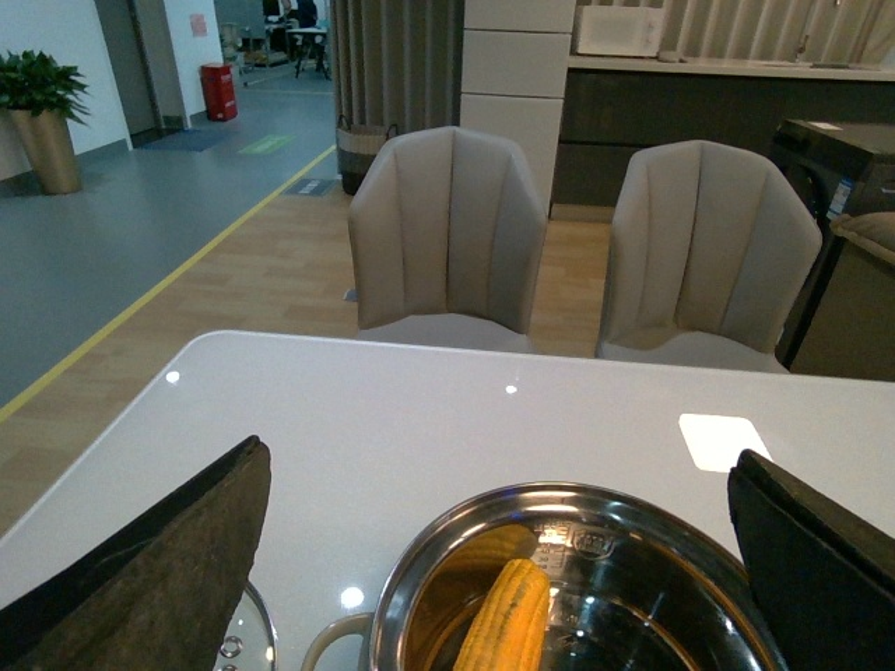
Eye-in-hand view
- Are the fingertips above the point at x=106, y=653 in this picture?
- Yes.
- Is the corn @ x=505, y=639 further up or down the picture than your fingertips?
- Down.
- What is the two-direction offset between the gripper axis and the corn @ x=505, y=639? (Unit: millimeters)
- 26 millimeters right, 242 millimeters down.
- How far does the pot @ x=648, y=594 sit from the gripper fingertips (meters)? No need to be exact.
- Around 0.35 meters.
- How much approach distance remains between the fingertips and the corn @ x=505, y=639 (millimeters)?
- Around 117 millimeters.
